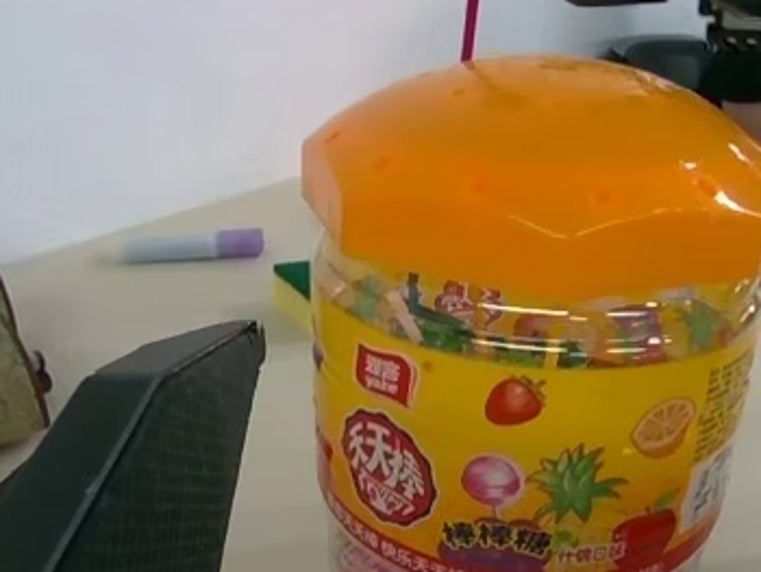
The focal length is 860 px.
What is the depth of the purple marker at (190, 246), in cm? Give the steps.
Actual size ≈ 9.4 cm
Edge pixels: (120, 249), (263, 243)
Size in the image = √((263 - 120)² + (249 - 243)²) = 143 px
Depth = focal length · actual size / size in the image = 860 · 9.4 / 143 = 56.5 cm
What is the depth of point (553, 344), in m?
0.181
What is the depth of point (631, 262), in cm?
17.8
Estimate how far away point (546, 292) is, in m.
0.178
